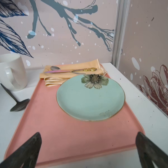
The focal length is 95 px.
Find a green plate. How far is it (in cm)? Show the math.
Pixel: (90, 100)
Opposite edges: (56, 98), (125, 96)
Apparent size = sqrt((125 - 56)**2 + (98 - 96)**2) = 69 px
Physical size ~ 19.0 cm
Distance from the camera = focal length * physical size / apparent size = 95 * 19.0 / 69 = 26.2 cm
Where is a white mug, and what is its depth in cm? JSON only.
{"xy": [8, 71], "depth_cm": 25.2}
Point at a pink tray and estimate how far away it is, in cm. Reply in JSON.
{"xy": [71, 140], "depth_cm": 19.5}
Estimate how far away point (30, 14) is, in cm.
38.7
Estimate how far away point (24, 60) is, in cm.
45.8
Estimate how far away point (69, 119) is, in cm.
23.4
